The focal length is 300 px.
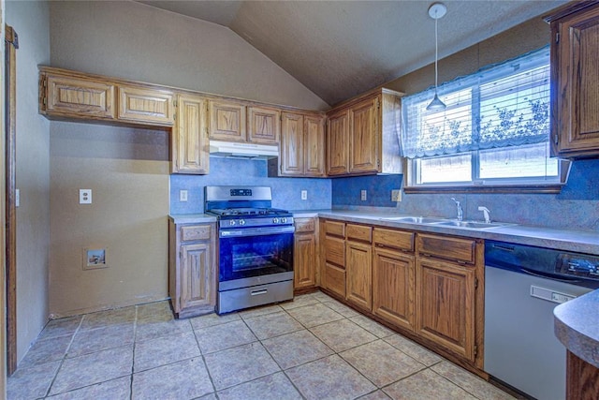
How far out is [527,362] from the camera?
1638mm

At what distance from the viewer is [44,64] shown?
258 cm

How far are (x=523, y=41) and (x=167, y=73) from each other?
322cm

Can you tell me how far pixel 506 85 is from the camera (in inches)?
87.1

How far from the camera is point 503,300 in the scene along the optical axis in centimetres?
174

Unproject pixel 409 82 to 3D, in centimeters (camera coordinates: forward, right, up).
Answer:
(300, 111, 118)

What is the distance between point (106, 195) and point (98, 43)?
1478mm

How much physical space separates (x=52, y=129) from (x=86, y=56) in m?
0.77

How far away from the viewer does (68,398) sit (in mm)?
1698

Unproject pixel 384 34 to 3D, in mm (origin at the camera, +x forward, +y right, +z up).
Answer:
(2686, 764, 1495)

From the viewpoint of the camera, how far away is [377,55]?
298cm

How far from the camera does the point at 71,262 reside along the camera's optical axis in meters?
2.80

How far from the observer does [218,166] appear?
3447 mm

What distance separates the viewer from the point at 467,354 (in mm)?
1927

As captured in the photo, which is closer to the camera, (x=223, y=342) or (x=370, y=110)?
(x=223, y=342)

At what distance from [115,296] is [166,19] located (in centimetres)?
295

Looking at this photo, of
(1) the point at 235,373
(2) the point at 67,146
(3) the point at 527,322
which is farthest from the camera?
(2) the point at 67,146

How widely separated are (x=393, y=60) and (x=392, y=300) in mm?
2277

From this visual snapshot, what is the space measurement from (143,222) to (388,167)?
8.48 ft

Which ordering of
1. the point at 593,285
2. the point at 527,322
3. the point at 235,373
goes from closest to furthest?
the point at 593,285 → the point at 527,322 → the point at 235,373

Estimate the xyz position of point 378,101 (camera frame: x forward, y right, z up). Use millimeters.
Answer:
(2959, 786, 977)

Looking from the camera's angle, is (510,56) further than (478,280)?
Yes
